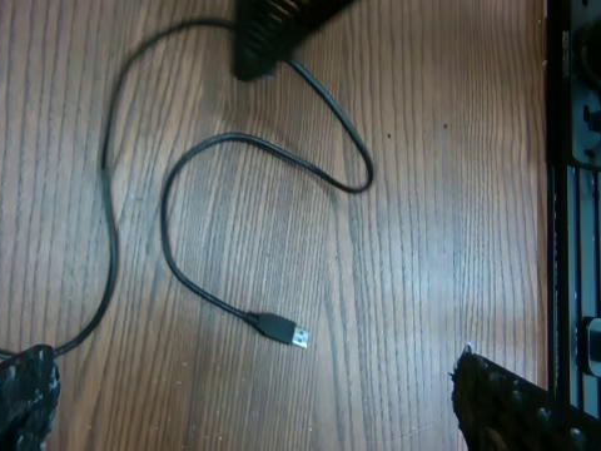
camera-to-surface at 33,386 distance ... 8 centimeters
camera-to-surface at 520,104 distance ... 39 centimeters
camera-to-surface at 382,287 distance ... 32 centimeters
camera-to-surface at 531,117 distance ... 39 centimeters
